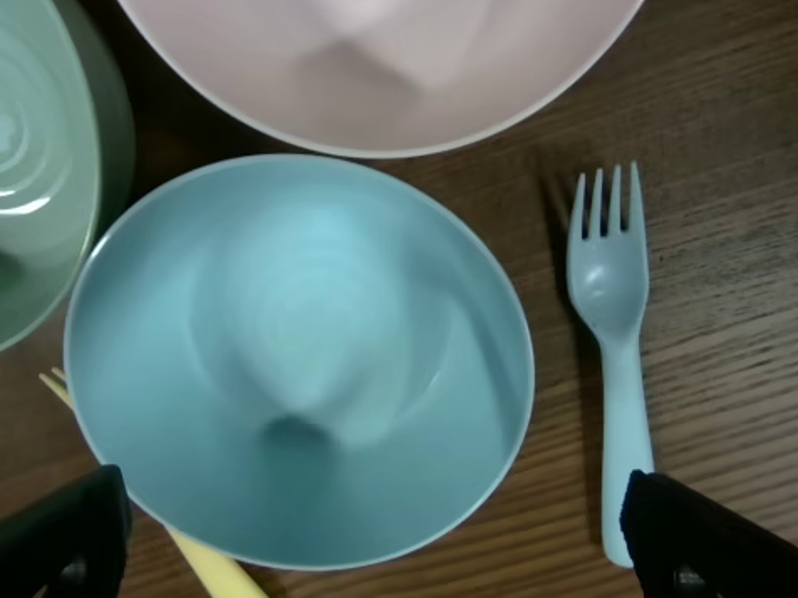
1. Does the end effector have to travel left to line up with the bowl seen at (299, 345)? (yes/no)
yes
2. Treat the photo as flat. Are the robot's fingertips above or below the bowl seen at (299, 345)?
below
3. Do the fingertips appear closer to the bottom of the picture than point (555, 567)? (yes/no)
no
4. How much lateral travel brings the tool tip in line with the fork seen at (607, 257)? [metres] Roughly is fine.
0.07 metres to the right
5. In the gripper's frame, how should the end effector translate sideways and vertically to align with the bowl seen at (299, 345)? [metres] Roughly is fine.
0.03 metres to the left, 0.02 metres down
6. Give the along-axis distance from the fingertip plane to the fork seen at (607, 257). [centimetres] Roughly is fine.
9 centimetres
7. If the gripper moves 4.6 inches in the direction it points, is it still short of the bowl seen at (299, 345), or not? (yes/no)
no
